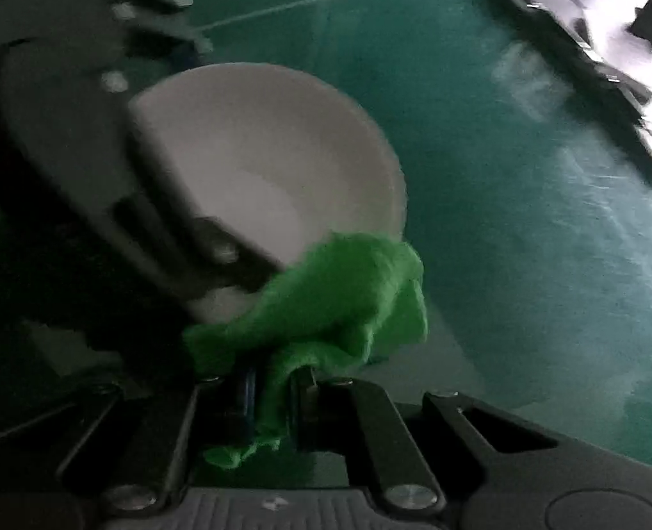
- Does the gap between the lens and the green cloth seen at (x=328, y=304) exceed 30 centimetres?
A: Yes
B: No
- B
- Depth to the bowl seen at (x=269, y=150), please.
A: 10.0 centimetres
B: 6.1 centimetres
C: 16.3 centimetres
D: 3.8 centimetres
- C
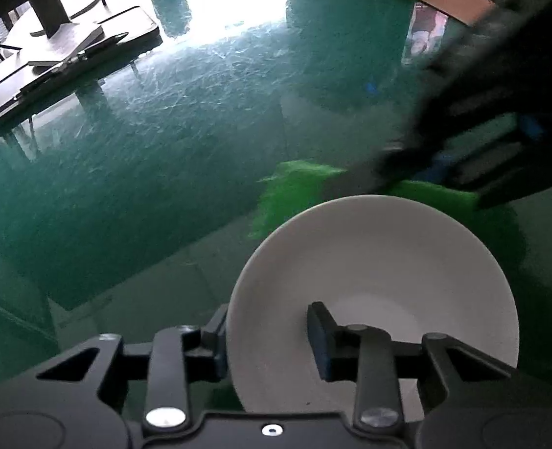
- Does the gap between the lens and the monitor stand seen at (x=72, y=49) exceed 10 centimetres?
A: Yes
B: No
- A
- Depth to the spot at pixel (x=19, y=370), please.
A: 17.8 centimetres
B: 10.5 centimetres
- A
